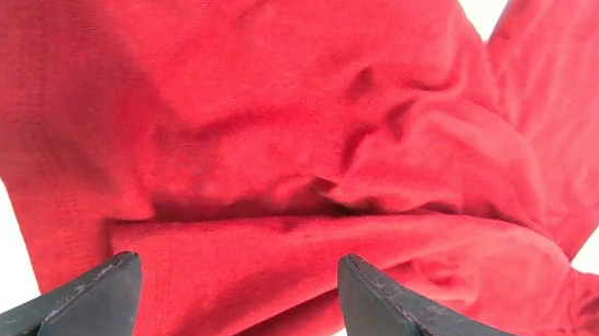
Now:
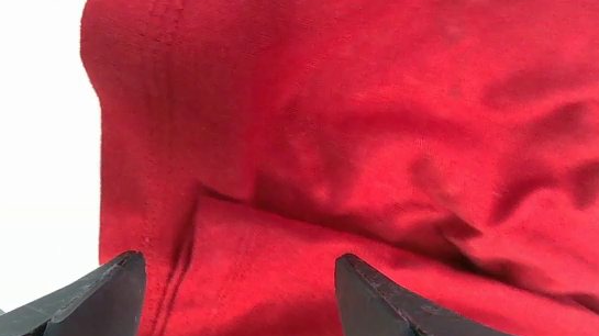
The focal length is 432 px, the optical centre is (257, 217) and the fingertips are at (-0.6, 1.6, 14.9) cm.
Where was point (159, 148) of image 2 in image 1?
[63, 200]
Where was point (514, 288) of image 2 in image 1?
[381, 215]
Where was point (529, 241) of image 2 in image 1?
[375, 177]
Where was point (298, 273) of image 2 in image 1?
[215, 262]
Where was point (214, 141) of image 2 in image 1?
[106, 181]
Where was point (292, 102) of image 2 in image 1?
[157, 132]
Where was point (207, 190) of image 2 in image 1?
[114, 221]
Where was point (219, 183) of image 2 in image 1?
[122, 212]
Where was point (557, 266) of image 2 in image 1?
[403, 188]
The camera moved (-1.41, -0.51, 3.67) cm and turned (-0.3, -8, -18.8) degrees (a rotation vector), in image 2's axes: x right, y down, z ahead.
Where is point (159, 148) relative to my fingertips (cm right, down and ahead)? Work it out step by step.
Match in image 1: (63, 200)
Lens distortion: small, but the point shifts too little to triangulate reliably
Estimated depth ≈ 14.1 cm
Right of the camera = (x - centre x) · depth / focal length = (159 - 257) · 14.1 / 432 = -3.2 cm
Down from the camera = (y - centre y) · depth / focal length = (148 - 217) · 14.1 / 432 = -2.3 cm
Offset = (right, down, depth) - fingertips = (-3.2, -2.3, 14.1) - (-0.6, 1.6, 14.9) = (-2.6, -3.9, -0.8) cm
Would closing now pinch that exact spot? no
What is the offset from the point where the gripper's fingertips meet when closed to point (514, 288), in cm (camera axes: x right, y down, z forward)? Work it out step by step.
Match in image 1: (381, 215)
Lens distortion: small
Without the rotation = (381, 215) rotated by (0.3, 8, 18.8) degrees = (442, 265)
Disparity in x = 442 - 514 = -72 px
Pixels from centre = 442 - 257 = 185 px
Depth = (focal length · move right - pixels from centre · move ahead) / disparity = (432 · (-1.41) - 185 · 3.67) / (-72) = (-609.12 - 678.95) / (-72) = -1288.07 / (-72) = 17.9 cm
Right of the camera ≈ 10.8 cm
Down from the camera ≈ 3.0 cm
Offset = (right, down, depth) - fingertips = (10.8, 3.0, 17.9) - (-0.6, 1.6, 14.9) = (11.4, 1.4, 3.0) cm
Would closing now pinch that exact spot? no
